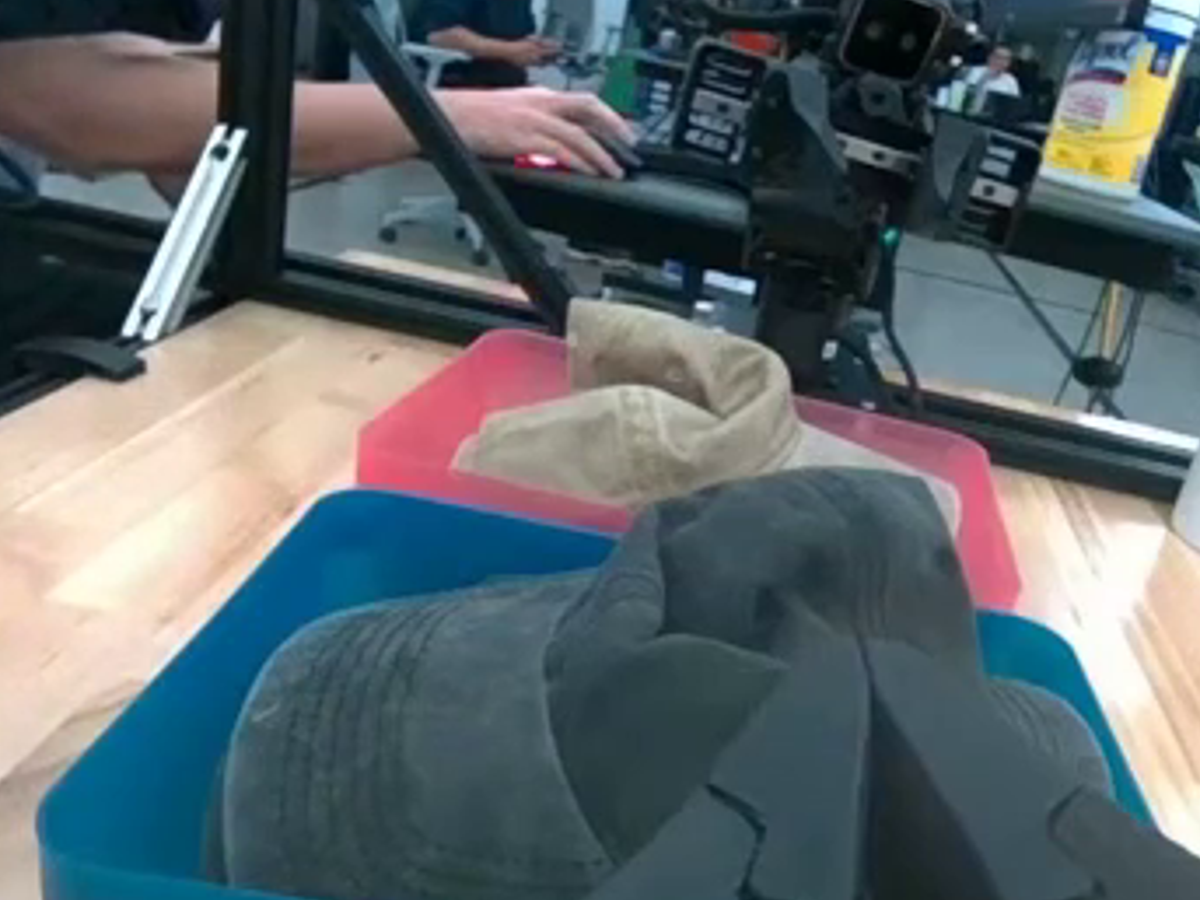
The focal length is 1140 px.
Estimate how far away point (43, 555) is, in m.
0.428
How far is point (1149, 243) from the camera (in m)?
1.052
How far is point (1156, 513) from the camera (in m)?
0.735
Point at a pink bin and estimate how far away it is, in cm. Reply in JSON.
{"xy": [505, 372], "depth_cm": 53.2}
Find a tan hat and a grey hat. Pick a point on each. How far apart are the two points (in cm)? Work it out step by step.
Tan hat: pixel (676, 421), depth ~ 44.0 cm
Grey hat: pixel (491, 730), depth ~ 22.8 cm
Offset across the image ~ 7.9 cm
Depth offset = 44.0 - 22.8 = 21.2 cm
Total distance = sqrt(offset across the image**2 + depth offset**2) = sqrt(7.9**2 + 21.2**2) = 22.6 cm
